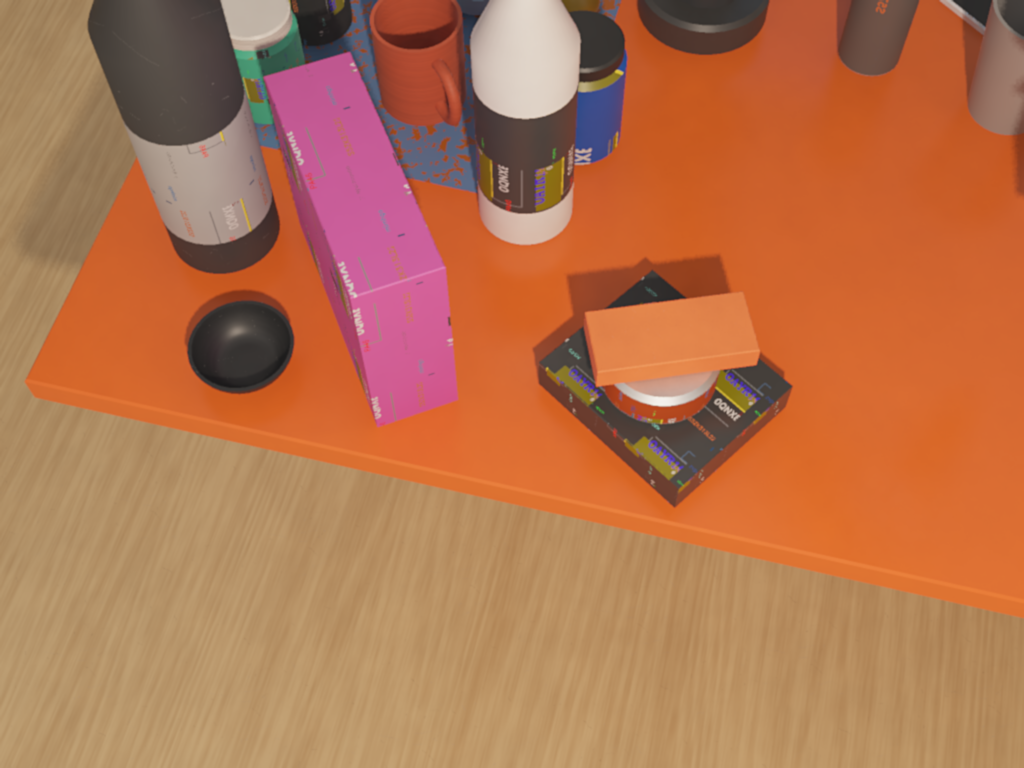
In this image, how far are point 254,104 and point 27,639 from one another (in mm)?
795

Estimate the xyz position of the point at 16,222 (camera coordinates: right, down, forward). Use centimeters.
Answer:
(-70.1, -22.9, 186.0)

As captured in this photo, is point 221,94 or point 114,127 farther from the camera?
point 114,127

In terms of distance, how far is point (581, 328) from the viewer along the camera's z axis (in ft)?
3.19

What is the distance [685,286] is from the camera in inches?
40.57

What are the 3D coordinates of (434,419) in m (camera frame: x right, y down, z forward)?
(-0.057, 0.026, 0.974)

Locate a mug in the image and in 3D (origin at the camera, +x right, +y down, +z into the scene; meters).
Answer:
(422, 72), at (-0.072, -0.251, 1.057)

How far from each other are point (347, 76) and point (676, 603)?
0.87 meters

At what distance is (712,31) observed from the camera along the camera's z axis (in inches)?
44.18

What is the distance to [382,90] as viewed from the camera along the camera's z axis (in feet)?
3.62

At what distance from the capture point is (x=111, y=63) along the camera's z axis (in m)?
0.85

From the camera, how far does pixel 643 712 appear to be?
150.3 centimetres

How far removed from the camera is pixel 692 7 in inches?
44.56

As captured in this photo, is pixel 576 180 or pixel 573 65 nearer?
pixel 573 65

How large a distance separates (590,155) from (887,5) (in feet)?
0.88

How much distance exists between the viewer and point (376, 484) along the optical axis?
1.65m

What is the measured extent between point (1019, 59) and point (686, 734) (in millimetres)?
826

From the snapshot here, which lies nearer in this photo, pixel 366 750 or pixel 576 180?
pixel 576 180
